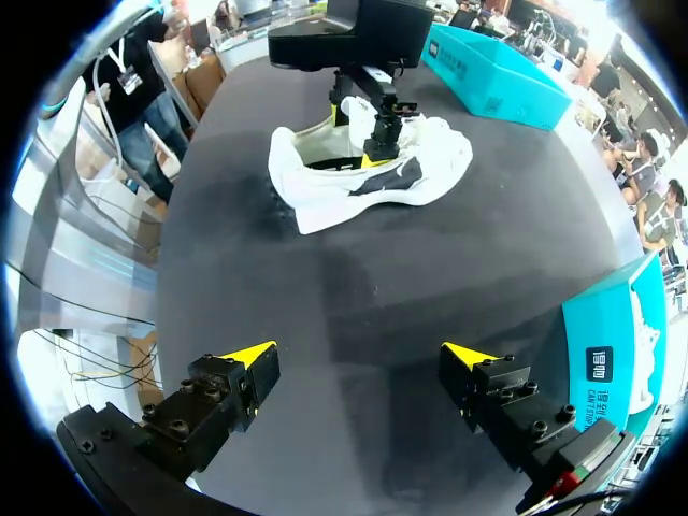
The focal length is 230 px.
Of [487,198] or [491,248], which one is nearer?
[491,248]

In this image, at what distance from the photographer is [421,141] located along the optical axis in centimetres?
23.4

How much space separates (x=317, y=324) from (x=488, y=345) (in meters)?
0.214

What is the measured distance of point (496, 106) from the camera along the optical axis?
13.08 inches

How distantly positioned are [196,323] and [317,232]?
0.219 m

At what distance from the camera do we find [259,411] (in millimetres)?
219

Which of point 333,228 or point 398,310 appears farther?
point 333,228

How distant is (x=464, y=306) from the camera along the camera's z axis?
254mm

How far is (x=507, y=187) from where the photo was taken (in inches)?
12.11

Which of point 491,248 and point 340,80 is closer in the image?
point 340,80

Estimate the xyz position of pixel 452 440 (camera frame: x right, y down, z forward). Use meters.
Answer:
(0.117, 0.222, 0.203)

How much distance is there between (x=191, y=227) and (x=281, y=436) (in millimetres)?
341

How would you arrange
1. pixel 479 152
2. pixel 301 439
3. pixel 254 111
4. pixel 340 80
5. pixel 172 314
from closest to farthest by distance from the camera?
pixel 340 80
pixel 301 439
pixel 172 314
pixel 479 152
pixel 254 111

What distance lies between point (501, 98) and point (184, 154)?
152.0 cm

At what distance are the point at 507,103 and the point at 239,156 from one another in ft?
1.854

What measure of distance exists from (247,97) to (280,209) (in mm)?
407

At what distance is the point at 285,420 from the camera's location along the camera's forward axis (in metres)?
0.216

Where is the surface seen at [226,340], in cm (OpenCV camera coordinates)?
(-17.3, 9.9, 24.6)

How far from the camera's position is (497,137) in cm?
34.7

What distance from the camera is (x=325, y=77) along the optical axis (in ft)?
1.366

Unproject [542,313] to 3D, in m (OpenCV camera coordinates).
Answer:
(0.269, 0.072, 0.246)

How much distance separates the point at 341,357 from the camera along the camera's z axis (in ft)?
0.791

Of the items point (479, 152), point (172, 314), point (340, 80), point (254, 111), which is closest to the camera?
point (340, 80)
